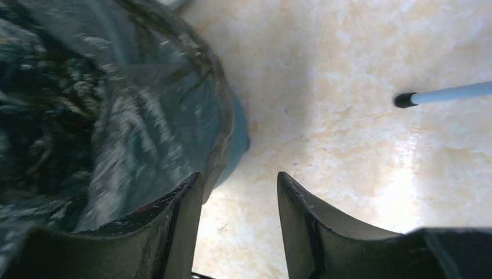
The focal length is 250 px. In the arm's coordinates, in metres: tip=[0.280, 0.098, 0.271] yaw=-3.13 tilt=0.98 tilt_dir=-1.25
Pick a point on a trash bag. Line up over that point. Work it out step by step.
Trash bag: pixel (122, 113)
Spot straight below the gripper: (310, 161)
Offset right in the image ≈ -0.066 m
Offset up in the image ≈ 0.037 m
Image right, in the arm's axes = (cos(yaw), sin(yaw)) = (cos(-3.13), sin(-3.13)) = (-1.000, -0.012)
Image up, in the arm's axes = (-sin(yaw), cos(yaw)) = (0.012, -1.000)
Move = offset right × image right + offset up × image up = -0.066 × (-1.000, -0.012) + 0.037 × (0.012, -1.000) = (0.066, -0.036) m
Goal = tip + move = (0.280, 0.098) + (0.066, -0.036) = (0.346, 0.062) m
Length of the move = √(0.066² + (-0.036)²) = 0.075 m
Already lined up (within 0.02 m)? 0.075 ≥ 0.02, so no
